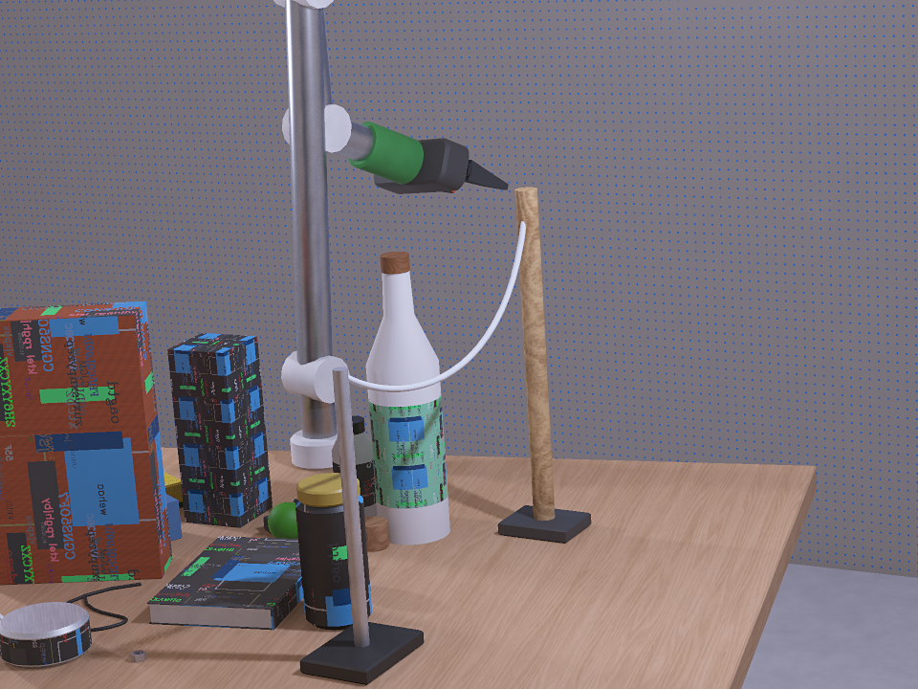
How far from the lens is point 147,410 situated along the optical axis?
2.099m

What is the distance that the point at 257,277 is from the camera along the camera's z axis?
4.942 m

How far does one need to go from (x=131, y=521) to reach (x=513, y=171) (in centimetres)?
255.0

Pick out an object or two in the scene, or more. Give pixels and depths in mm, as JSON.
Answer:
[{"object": "book", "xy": [233, 586], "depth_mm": 2036}]

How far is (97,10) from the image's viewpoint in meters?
4.959

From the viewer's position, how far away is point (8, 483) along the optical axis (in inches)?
83.16

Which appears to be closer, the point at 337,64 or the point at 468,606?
the point at 468,606

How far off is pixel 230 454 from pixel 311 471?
21.5 cm

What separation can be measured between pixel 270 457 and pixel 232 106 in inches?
96.96

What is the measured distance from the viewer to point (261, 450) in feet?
7.537

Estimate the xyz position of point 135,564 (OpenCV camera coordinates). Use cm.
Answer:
(-32.9, 22.3, 212.6)

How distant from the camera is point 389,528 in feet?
7.170

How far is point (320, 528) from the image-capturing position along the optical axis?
1.937 m

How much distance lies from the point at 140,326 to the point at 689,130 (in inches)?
96.13

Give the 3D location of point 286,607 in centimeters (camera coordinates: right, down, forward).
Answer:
(-16.6, 25.2, 200.8)

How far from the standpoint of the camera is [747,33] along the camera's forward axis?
424.1 centimetres

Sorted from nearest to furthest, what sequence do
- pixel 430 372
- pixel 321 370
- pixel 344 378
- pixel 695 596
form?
pixel 344 378
pixel 695 596
pixel 430 372
pixel 321 370

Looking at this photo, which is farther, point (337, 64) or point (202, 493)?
point (337, 64)
